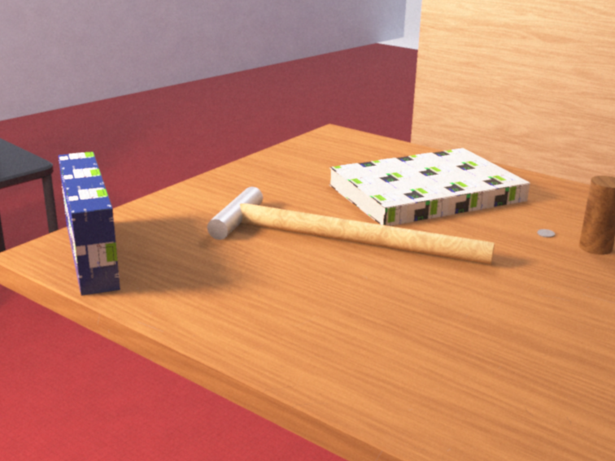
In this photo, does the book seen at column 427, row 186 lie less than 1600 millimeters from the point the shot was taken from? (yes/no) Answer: Yes
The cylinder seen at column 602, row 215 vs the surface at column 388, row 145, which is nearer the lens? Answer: cylinder seen at column 602, row 215
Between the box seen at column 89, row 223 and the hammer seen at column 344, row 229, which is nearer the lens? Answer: box
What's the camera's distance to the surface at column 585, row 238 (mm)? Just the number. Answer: 904
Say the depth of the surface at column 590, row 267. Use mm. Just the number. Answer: 870
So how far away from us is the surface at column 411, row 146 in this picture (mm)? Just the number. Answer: 1245
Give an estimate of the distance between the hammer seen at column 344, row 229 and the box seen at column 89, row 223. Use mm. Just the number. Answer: 295
